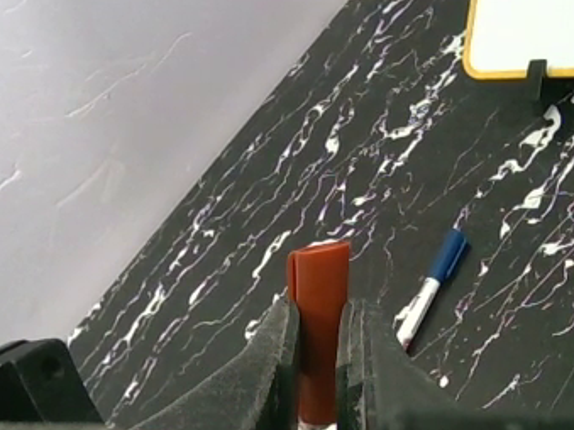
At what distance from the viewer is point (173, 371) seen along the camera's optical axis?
22.24 inches

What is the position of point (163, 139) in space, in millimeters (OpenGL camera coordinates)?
(-137, 84, -772)

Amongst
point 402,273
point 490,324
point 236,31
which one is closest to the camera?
point 490,324

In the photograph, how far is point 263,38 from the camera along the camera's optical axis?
82.0cm

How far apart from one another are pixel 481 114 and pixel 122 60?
1.296 ft

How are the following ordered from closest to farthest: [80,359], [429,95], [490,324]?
[490,324] → [429,95] → [80,359]

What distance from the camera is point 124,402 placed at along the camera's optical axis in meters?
0.58

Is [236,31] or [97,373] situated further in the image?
[236,31]

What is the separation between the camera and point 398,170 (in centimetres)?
55.6

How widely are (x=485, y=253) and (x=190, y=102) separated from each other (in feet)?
1.47

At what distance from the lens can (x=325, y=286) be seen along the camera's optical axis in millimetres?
140

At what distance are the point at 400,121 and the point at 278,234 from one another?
0.494 ft

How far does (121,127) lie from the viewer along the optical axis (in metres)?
0.74

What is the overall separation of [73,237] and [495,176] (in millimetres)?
461

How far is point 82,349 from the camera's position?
26.88 inches

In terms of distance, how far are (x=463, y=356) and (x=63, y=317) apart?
490mm

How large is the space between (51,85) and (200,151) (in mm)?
173

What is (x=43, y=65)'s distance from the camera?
0.69 m

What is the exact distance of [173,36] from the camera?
2.492 ft

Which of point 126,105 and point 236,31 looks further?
point 236,31

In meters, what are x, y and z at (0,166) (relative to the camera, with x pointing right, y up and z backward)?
(-0.279, 0.047, -0.689)

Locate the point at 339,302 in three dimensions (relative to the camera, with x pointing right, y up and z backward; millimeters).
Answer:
(11, -18, -141)

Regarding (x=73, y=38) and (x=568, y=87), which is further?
(x=73, y=38)
